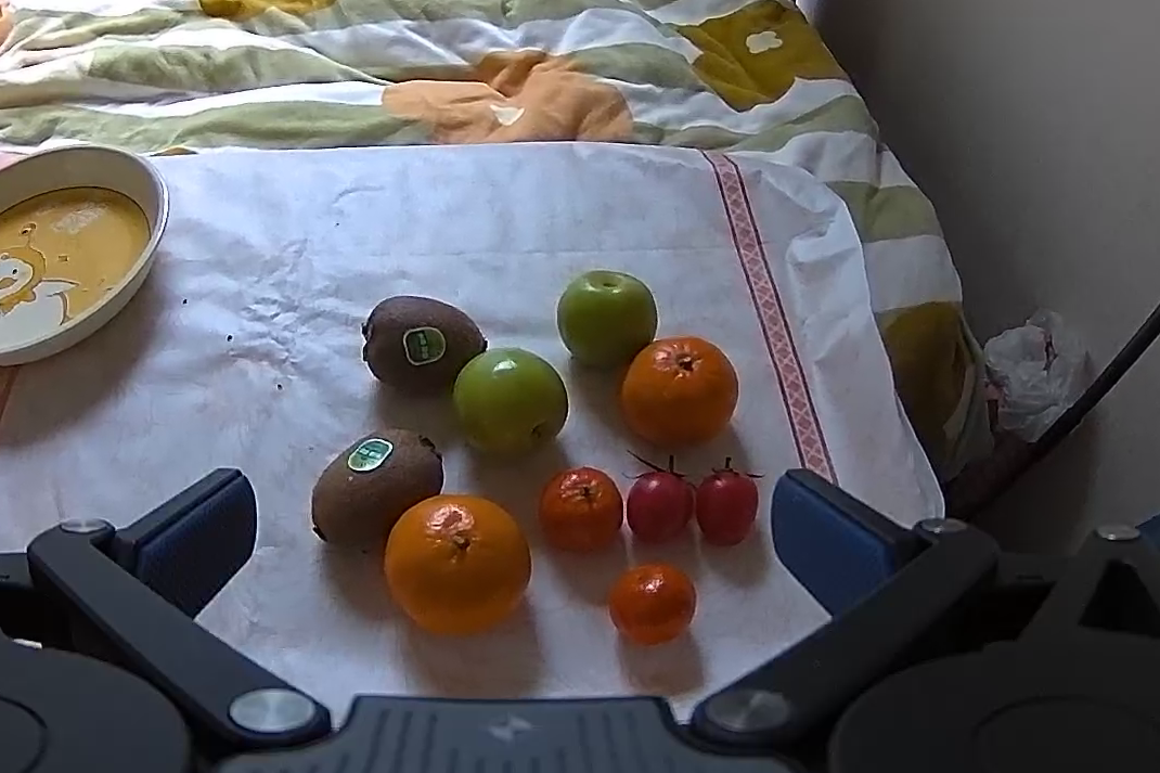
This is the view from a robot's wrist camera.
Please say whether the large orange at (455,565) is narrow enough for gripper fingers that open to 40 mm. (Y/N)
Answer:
N
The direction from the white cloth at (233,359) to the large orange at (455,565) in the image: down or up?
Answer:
down
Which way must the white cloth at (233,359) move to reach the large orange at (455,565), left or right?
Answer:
right
